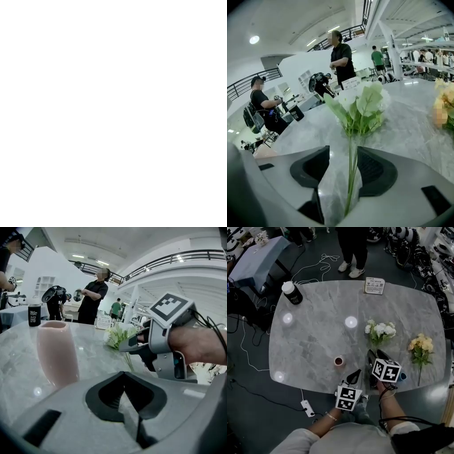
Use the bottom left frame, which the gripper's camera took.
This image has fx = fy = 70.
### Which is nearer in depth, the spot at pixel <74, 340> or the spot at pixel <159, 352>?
spot at pixel <159, 352>

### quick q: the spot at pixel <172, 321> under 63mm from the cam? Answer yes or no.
No

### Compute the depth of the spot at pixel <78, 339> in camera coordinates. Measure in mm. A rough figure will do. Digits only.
301

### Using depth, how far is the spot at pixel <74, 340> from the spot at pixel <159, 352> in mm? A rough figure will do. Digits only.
313

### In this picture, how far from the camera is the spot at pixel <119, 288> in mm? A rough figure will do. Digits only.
3904

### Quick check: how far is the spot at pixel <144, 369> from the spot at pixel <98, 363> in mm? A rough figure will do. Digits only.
164

